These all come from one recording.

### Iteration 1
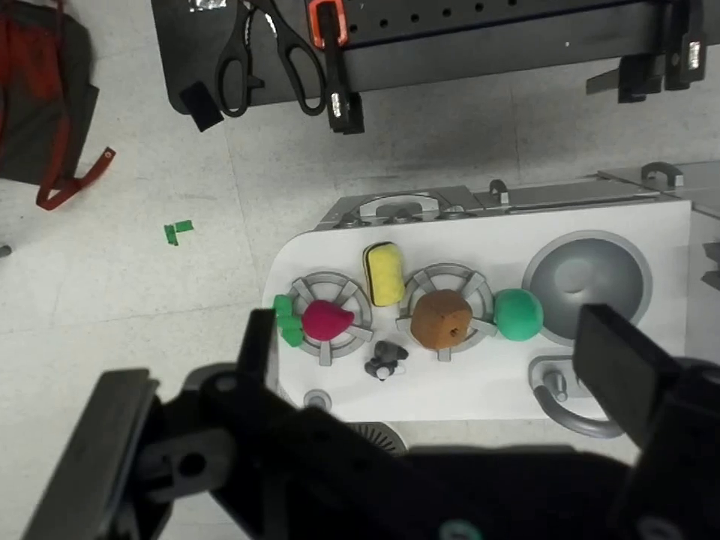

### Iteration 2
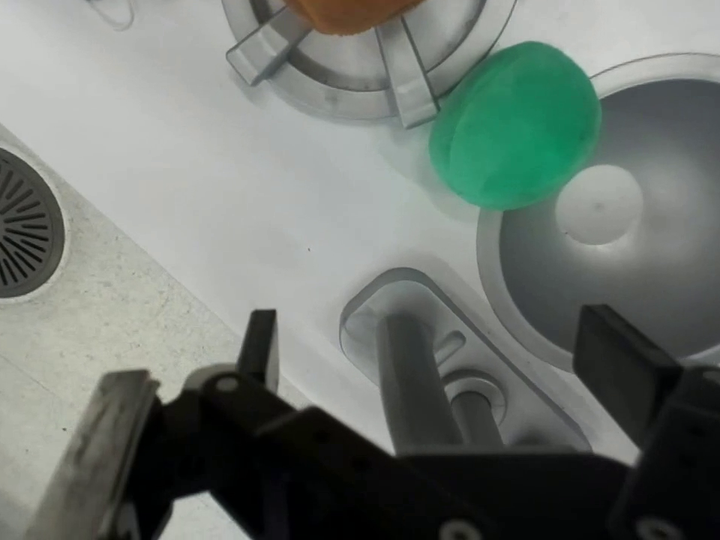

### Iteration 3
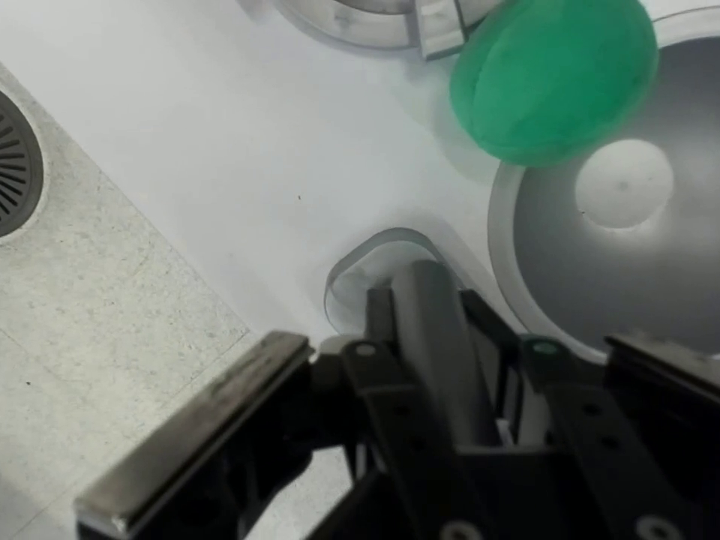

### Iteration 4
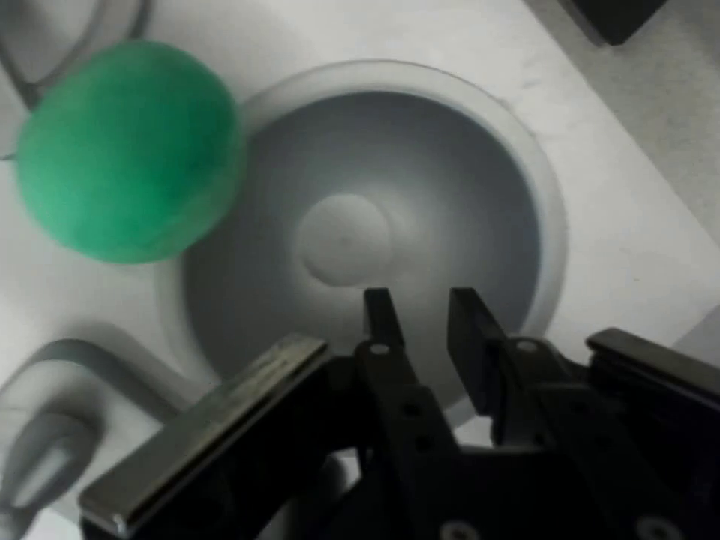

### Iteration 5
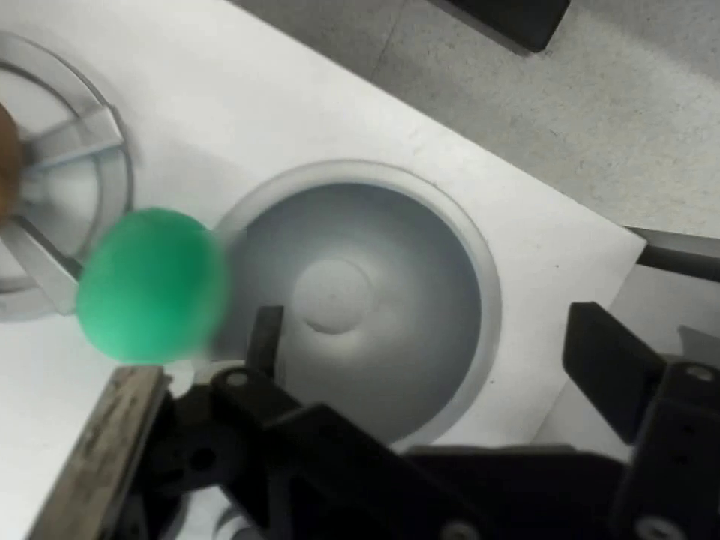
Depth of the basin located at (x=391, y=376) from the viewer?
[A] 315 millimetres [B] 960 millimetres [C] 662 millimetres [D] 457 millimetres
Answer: [A]
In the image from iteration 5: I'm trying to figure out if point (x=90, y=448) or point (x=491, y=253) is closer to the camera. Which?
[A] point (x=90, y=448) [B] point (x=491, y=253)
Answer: [A]
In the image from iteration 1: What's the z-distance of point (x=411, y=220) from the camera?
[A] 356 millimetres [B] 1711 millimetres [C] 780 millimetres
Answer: [C]
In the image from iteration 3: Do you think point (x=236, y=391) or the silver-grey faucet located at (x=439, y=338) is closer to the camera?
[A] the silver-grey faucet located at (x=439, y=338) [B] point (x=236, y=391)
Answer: [B]
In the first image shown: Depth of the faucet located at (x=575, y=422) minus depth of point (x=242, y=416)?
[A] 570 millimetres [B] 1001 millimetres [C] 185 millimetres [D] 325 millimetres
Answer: [A]
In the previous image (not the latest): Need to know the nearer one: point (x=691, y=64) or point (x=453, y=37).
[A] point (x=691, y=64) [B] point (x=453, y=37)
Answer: [B]
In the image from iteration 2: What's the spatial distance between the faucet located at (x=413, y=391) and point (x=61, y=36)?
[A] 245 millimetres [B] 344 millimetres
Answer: [A]
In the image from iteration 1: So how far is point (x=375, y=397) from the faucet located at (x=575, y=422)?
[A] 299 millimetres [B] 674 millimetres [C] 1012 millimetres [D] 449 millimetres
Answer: [A]
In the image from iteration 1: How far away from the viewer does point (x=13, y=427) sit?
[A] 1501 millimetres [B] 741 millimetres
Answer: [A]
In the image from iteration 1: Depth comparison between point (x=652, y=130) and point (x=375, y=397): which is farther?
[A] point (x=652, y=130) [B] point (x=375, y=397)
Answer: [A]
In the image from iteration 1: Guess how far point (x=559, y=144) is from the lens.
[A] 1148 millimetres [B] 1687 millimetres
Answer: [A]
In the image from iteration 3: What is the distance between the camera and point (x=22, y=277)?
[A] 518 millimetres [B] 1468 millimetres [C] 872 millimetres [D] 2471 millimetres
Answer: [C]
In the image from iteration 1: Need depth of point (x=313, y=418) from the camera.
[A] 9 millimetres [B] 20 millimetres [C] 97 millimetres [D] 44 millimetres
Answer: [C]
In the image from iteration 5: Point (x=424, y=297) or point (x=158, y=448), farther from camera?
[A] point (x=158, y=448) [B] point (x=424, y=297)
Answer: [B]
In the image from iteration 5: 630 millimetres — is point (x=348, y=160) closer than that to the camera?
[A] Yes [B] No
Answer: [A]
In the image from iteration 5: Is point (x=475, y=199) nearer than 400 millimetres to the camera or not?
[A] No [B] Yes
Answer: [B]
